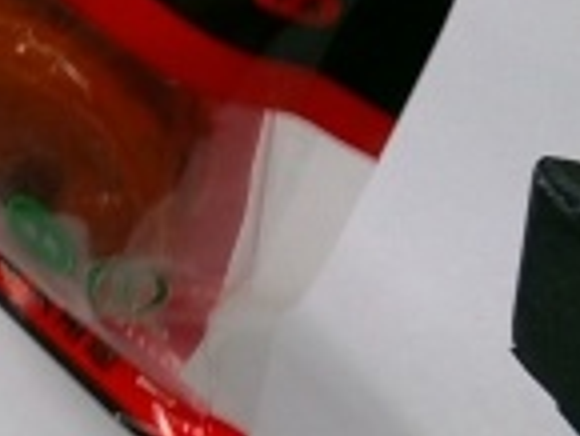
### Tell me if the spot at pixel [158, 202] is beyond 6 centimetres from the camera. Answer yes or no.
yes

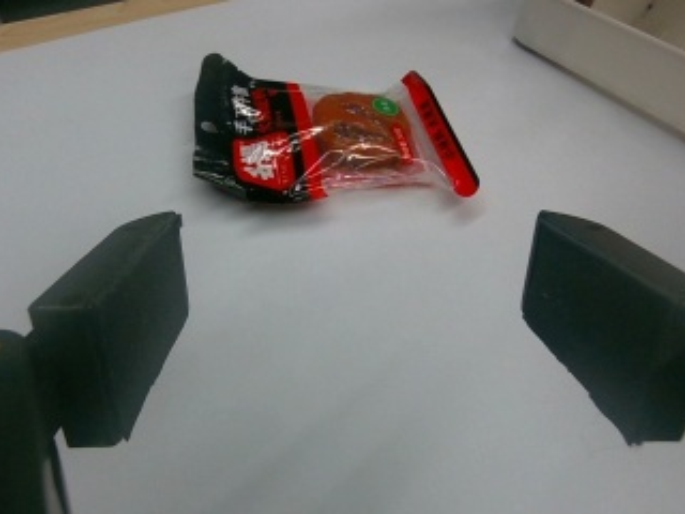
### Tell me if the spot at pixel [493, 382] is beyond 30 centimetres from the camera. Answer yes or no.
no

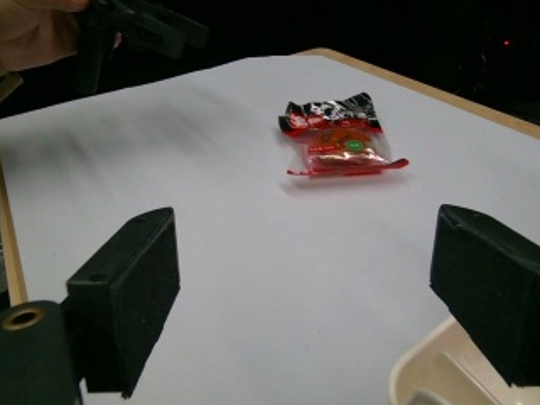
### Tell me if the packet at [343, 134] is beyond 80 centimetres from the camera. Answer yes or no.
no

